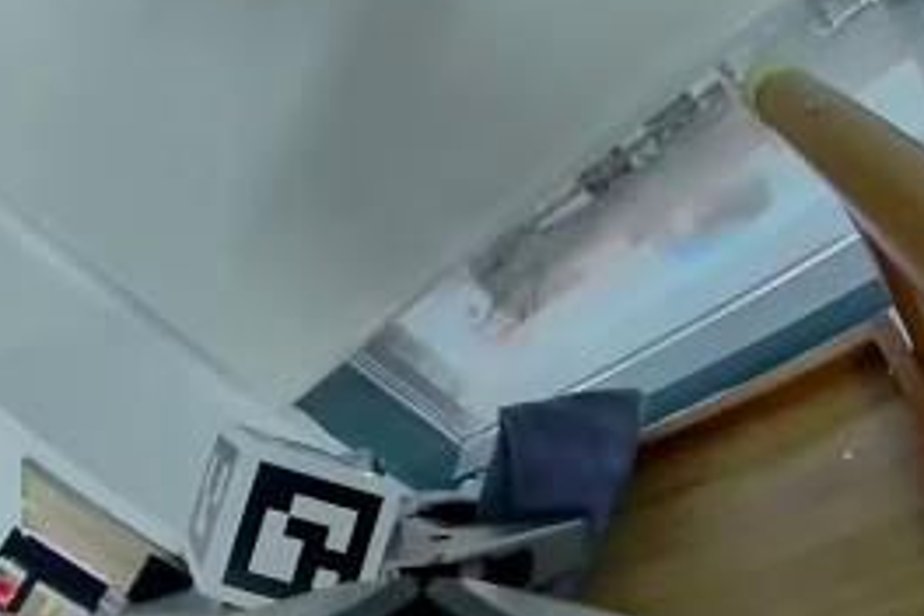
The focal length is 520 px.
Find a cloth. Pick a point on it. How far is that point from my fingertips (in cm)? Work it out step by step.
Where the fingertips would meet: pixel (399, 577), depth: about 10.7 cm
Cloth: pixel (561, 460), depth: about 28.4 cm
Forward = object depth - fingertip depth = 28.4 - 10.7 = 17.7 cm
Right of the fingertips: about 7.9 cm
Down from the fingertips: about 2.0 cm
Total distance = sqrt(forward^2 + right^2 + down^2) = sqrt(17.7^2 + 7.9^2 + 2.0^2) = 19.5 cm
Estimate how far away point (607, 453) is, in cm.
28.7
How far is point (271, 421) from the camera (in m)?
0.75
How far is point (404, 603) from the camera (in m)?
0.09
